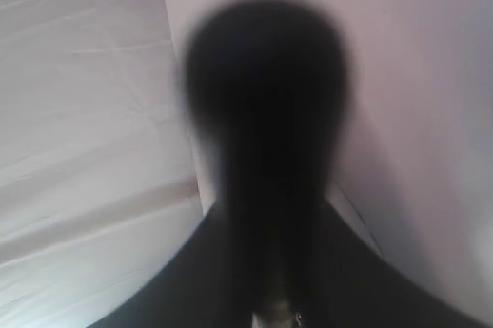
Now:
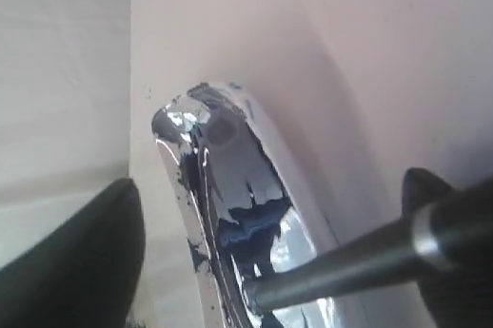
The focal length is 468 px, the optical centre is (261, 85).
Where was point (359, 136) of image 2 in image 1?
[370, 132]
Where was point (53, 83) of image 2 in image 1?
[113, 105]
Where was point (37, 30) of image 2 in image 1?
[91, 60]
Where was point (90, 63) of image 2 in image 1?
[143, 82]
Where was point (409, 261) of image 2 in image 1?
on the gripper
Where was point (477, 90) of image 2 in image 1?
[453, 83]
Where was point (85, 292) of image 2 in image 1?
on the gripper
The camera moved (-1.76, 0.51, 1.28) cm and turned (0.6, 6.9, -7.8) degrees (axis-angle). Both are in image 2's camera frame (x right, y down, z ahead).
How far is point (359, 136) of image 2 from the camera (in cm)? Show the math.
Same point in image 1: (370, 132)
Lens distortion: small
With the camera's turn undone = (370, 132) rotated by (-0.6, -6.9, 7.8) degrees = (305, 146)
Shift in x = 305 - 359 = -54 px
Pixels from centre = 305 - 261 = 44 px
Depth = (focal length * move right - pixels from centre * move ahead) / shift = (468 * (-1.76) - 44 * 1.28) / (-54) = (-823.68 - 56.32) / (-54) = -880 / (-54) = 16.3 cm
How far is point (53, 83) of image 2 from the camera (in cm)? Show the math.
Same point in image 1: (113, 105)
Lens distortion: small
With the camera's turn undone = (113, 105) rotated by (-0.6, -6.9, 7.8) degrees = (47, 86)
Shift in x = 47 - 53 = -6 px, too small to triangulate
Depth by eye ~ 71.7 cm
